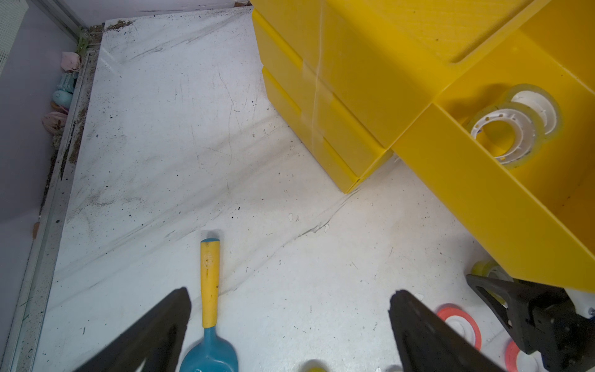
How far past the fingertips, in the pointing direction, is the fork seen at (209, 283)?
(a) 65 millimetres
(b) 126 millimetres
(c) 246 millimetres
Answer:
b
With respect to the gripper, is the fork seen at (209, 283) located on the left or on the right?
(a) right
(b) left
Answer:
b
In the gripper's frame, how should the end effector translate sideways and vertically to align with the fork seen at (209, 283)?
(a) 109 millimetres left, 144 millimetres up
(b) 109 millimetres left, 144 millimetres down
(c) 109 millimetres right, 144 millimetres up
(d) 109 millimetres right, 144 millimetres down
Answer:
b
